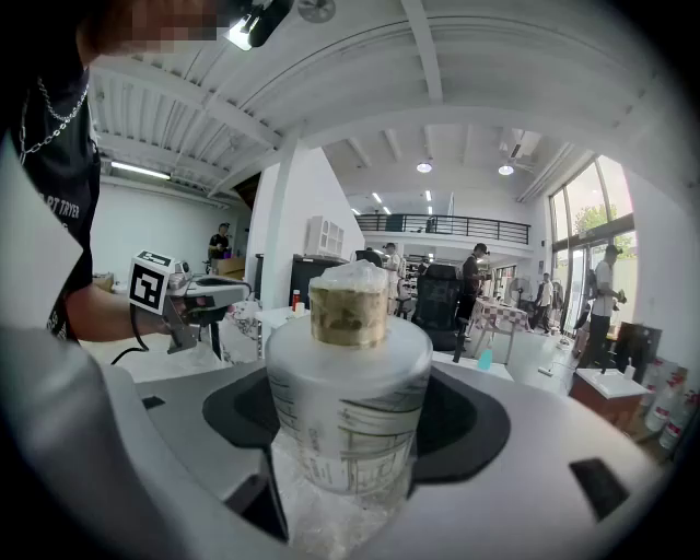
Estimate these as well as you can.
I'm trying to figure out if the spot at (353, 140) or the bottle @ (349, 393) is closer to the camera. Which?
Answer:
the bottle @ (349, 393)
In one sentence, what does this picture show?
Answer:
It shows a close view of a pale container with a gold-coloured band at a gripper, with people in a large white workshop-like room behind it.
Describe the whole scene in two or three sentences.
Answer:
A gripper is at a pale, translucent container with a gold-coloured band near its top, seen through a wide fisheye lens. Behind it is a bright, white-walled workspace with several people, tables, a black office chair and tall windows on the right. A person in a dark printed T-shirt and a chain stands close by on the left, near a device with a black-and-white square marker.
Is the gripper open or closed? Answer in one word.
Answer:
Open
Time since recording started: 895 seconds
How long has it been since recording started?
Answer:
It has been 895 seconds since recording started.
